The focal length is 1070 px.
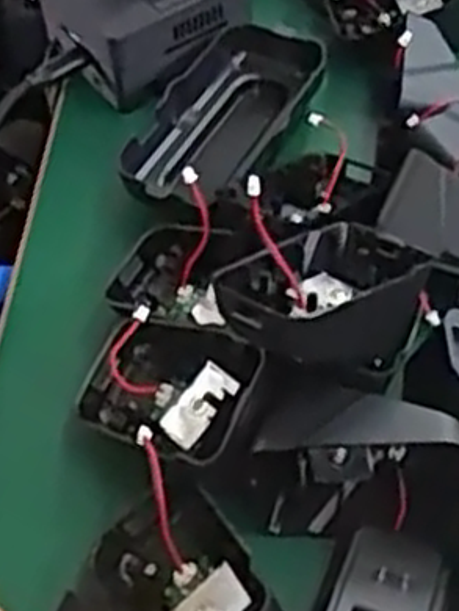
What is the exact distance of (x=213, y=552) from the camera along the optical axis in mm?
344

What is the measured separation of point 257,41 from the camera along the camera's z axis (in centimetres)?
48.4

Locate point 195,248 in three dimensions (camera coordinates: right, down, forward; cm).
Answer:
(-1.3, -2.1, 40.1)

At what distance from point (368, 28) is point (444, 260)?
16.1cm

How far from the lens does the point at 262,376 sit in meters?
0.346

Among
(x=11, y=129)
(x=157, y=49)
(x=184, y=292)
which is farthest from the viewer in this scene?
(x=11, y=129)

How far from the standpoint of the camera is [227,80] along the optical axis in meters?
0.489

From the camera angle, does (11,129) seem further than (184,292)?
Yes

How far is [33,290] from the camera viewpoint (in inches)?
17.48

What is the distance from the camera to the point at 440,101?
1.413 ft

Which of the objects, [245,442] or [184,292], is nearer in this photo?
[245,442]

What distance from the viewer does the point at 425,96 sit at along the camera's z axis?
1.418 feet

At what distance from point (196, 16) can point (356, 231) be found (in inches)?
5.99

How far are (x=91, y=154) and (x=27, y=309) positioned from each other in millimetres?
78

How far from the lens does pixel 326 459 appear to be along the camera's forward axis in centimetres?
35.5

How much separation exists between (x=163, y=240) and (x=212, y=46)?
11.1cm

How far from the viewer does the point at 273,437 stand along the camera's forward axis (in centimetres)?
33.4

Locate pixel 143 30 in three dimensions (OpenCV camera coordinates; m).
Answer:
(-0.038, -0.119, 0.458)

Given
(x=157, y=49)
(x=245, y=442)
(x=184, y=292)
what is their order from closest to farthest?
(x=245, y=442) < (x=184, y=292) < (x=157, y=49)

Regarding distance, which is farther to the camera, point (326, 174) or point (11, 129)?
point (11, 129)

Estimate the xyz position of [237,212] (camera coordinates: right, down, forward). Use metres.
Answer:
(0.003, -0.035, 0.398)

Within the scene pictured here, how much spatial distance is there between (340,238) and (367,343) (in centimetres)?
4.7

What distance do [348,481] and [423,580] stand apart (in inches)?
1.86
